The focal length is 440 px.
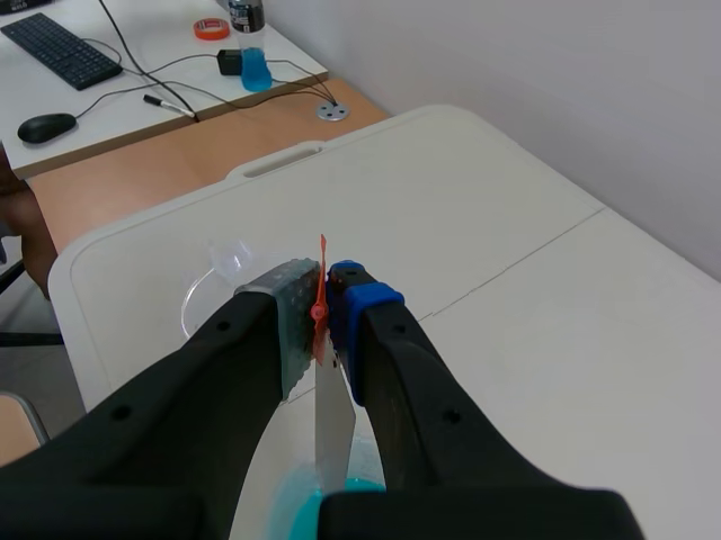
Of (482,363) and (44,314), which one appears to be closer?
(482,363)

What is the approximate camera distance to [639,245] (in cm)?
48.0

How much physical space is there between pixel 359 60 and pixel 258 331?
992mm

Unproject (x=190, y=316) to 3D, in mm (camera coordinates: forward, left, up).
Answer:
(399, 160, -45)

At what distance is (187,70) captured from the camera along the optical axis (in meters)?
1.034

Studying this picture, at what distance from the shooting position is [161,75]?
101.6 centimetres

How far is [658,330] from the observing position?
416 mm

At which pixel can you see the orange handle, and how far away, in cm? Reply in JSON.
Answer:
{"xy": [320, 297], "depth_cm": 12.5}

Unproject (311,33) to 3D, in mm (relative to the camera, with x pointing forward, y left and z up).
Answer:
(1062, 135, 569)

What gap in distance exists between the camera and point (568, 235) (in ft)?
1.585

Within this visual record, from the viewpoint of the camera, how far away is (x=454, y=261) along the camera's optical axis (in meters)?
0.455

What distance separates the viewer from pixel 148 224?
0.458 m

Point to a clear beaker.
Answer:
(212, 295)

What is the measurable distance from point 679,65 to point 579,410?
1.361 feet

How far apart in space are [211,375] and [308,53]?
1.198 m

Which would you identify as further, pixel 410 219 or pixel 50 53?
pixel 50 53

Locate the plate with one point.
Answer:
(334, 433)

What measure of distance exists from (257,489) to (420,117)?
48.9 centimetres

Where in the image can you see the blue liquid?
[308,523]

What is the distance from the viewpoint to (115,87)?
98.1cm

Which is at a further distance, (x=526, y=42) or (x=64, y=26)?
(x=64, y=26)
